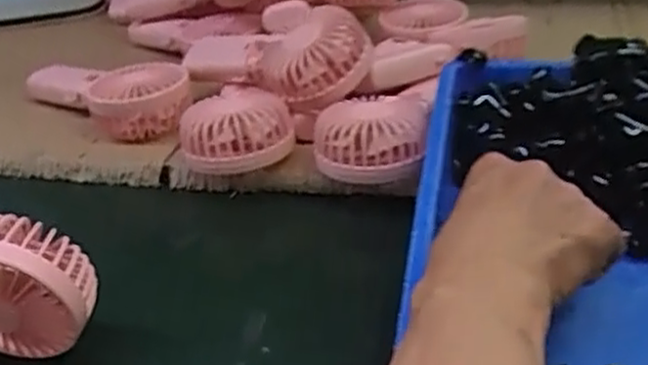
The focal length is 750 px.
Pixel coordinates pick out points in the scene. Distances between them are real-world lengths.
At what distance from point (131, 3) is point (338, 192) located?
40.8 centimetres

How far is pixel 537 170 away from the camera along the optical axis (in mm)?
386

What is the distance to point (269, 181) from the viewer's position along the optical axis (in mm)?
596

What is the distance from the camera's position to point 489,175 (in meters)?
0.392

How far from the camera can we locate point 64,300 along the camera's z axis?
417 mm

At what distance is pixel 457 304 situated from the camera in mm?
314

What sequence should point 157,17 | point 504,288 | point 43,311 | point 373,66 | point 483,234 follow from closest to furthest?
point 504,288
point 483,234
point 43,311
point 373,66
point 157,17

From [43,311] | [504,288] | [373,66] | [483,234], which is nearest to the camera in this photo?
[504,288]

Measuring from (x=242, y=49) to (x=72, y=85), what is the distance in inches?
6.29

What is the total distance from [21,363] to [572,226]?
324mm

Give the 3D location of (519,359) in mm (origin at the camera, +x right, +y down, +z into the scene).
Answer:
(76, 69, 290)

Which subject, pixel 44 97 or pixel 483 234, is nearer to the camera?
pixel 483 234

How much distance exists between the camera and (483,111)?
0.553m

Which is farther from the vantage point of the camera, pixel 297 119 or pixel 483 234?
pixel 297 119

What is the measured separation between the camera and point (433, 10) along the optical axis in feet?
2.484

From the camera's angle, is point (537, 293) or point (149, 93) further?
point (149, 93)

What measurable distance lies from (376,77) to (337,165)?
0.101 metres

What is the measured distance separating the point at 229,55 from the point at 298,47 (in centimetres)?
13.3

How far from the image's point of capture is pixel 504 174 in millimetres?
383

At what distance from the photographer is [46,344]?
0.434m

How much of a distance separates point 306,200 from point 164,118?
150mm

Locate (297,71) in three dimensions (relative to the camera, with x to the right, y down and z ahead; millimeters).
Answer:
(-21, -88, 603)

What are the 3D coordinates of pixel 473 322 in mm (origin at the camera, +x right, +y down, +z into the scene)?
(61, 57, 303)
